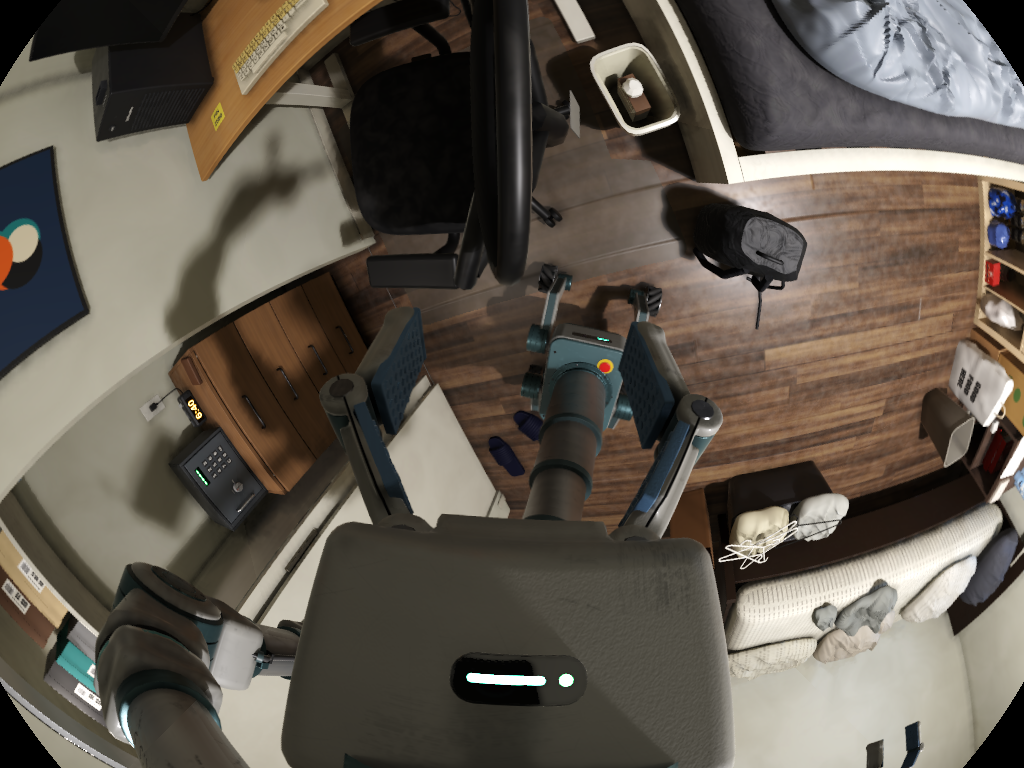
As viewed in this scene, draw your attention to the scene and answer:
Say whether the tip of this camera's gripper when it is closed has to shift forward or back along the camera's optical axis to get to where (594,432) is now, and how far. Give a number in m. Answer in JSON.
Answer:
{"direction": "forward", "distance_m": 0.716}

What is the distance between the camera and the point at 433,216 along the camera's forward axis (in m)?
0.815

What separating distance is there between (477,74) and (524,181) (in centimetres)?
10.0

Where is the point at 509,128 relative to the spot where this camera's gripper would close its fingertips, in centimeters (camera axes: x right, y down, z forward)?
(-0.6, -14.9, 5.2)

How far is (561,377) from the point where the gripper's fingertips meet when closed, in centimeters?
92.3

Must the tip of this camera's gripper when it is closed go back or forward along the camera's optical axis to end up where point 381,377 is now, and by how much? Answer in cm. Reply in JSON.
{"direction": "back", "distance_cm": 3.4}

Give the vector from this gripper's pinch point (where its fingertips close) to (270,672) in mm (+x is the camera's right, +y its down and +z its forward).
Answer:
(-252, 309, 83)

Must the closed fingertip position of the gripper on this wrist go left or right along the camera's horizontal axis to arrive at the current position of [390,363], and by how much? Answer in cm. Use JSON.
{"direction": "left", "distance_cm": 4.3}

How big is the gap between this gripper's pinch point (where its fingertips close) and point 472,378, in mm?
1560

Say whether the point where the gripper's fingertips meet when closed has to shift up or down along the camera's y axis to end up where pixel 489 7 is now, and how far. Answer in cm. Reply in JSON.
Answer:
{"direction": "up", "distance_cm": 24.3}

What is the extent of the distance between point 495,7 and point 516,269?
20.3cm

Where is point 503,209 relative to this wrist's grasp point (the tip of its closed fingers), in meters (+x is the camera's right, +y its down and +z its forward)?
(-0.011, -0.105, 0.088)

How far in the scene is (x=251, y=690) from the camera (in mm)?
548

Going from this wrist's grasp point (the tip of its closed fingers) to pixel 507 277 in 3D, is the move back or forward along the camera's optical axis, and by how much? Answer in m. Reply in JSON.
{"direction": "forward", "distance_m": 0.137}

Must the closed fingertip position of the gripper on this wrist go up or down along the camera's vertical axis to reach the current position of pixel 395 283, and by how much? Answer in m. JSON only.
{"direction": "up", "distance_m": 0.214}

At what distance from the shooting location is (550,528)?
0.201 ft

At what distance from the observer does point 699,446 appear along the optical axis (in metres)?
0.096

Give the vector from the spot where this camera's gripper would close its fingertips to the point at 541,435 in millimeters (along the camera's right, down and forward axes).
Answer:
(70, 145, 765)

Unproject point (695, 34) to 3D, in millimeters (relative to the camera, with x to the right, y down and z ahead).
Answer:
(436, -830, 471)

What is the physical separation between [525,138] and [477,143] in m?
0.056
